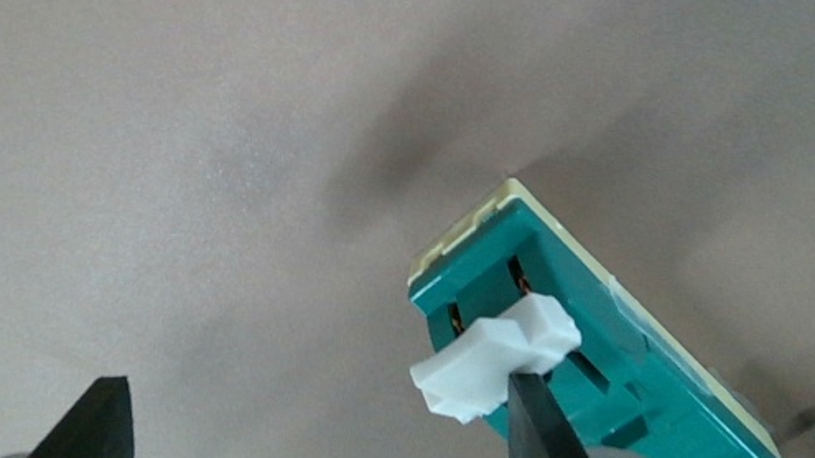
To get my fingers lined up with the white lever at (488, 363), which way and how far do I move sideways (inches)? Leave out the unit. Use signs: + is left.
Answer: -1.6
